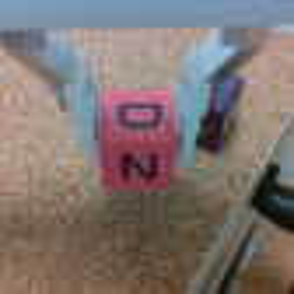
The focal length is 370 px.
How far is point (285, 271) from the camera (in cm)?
41.5
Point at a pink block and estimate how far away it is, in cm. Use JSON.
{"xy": [138, 138], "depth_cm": 17.0}
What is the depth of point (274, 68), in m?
0.288
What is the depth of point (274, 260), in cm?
42.4
